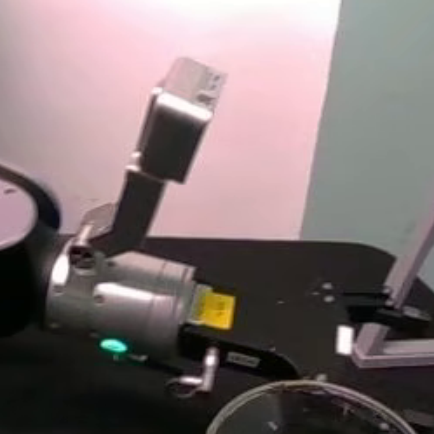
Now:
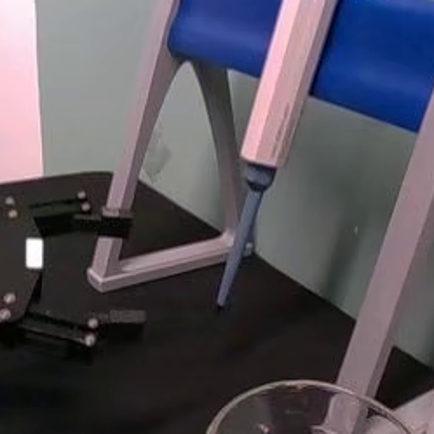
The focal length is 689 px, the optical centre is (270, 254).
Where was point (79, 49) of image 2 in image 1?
[363, 128]
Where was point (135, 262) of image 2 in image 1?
[393, 346]
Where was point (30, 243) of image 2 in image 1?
[341, 329]
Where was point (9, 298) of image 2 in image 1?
[321, 378]
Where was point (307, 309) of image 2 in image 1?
out of view
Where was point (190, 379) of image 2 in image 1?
out of view
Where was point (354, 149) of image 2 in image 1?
out of view
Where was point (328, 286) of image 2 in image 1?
out of view
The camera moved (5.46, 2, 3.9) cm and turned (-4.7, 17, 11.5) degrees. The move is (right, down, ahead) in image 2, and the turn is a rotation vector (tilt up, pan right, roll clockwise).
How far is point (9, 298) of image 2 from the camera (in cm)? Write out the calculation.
Match in image 1: (321, 378)
Lens distortion: small
Corrected for the turn = (321, 378) rotated by (4.7, -17, -11.5) degrees = (134, 330)
Shift in x = 134 - 9 = 125 px
Pixels from centre = 134 - 270 = -136 px
Depth = (focal length · move right - pixels from centre · move ahead) / shift = (689 · 5.46 - (-136) · 3.9) / 125 = (3761.94 - (-530.4)) / 125 = 4292.34 / 125 = 34.3 cm
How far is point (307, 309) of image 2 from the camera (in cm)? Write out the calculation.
Match in image 1: out of view, so can't triangulate
Depth by eye ≈ 59.7 cm
